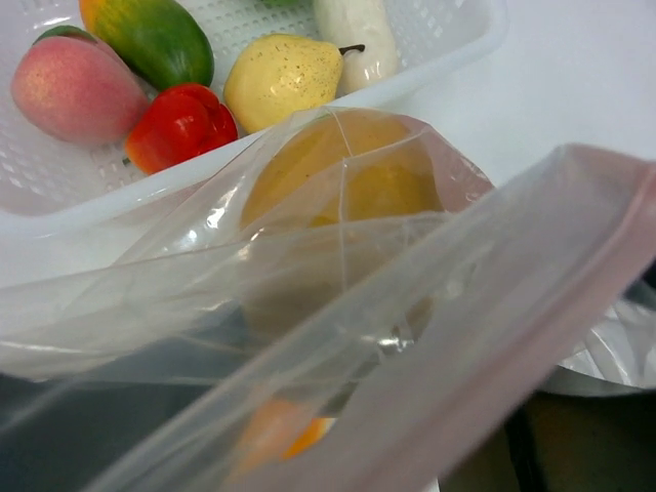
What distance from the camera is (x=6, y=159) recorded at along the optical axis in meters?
0.224

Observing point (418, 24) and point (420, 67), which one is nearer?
point (420, 67)

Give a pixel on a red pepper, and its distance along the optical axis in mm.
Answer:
[178,124], 251 mm

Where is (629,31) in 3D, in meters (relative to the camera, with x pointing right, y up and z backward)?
(0.324, 0.235, -0.433)

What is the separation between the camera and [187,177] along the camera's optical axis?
0.207 m

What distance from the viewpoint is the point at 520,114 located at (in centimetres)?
37.8

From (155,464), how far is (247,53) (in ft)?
0.872

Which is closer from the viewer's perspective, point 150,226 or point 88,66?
point 88,66

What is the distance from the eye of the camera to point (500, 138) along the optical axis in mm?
367

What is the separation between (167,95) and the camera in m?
0.254

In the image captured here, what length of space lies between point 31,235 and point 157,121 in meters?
0.104

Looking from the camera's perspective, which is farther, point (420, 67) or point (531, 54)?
point (531, 54)

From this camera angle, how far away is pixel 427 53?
13.10 inches

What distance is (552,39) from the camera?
0.412 m

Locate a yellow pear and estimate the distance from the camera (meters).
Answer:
(282, 78), 0.263 meters

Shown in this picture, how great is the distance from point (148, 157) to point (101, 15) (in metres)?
0.108

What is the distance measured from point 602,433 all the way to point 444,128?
34.7 centimetres

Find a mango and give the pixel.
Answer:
(154, 36)

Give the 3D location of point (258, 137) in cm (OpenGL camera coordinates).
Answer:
(-4.1, 6.0, -22.0)

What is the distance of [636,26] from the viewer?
437mm
